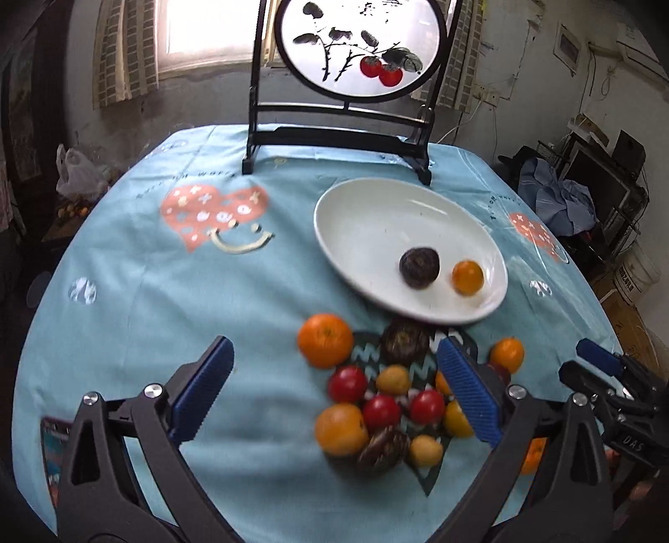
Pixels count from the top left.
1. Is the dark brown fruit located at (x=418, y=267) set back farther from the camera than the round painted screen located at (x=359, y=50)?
No
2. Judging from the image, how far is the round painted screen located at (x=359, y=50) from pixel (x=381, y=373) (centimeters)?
About 48.5 centimeters
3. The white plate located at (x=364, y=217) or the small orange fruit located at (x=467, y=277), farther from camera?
The white plate
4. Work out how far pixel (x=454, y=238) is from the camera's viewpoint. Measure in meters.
About 0.351 meters
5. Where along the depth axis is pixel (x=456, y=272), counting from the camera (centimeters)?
About 27.4 centimeters
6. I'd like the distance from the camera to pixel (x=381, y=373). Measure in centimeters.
About 19.5 centimeters
